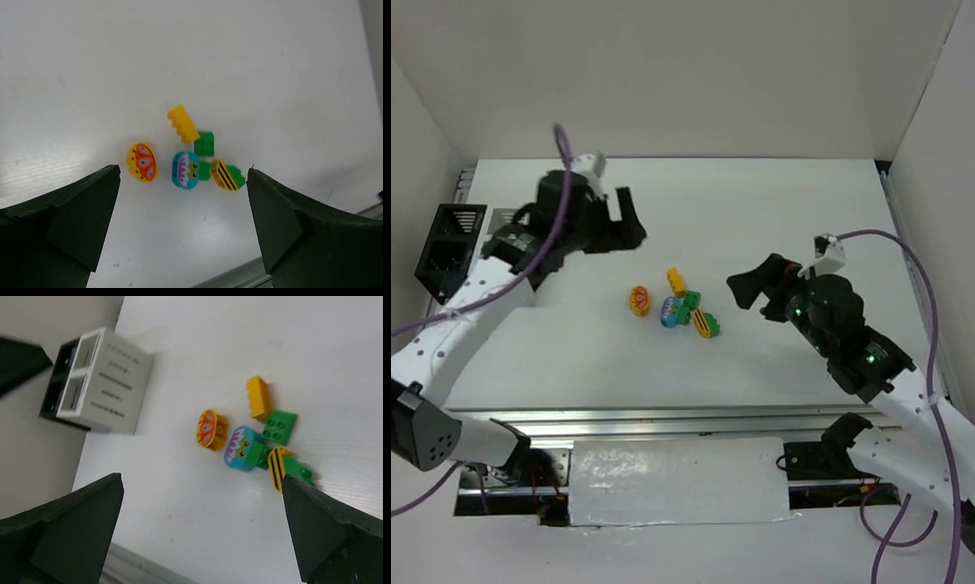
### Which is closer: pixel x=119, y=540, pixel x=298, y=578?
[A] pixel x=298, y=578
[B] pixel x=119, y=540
[A] pixel x=298, y=578

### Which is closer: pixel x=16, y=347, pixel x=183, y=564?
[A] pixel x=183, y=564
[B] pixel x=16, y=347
[B] pixel x=16, y=347

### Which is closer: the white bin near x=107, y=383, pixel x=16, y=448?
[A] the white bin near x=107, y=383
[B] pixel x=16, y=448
[A] the white bin near x=107, y=383

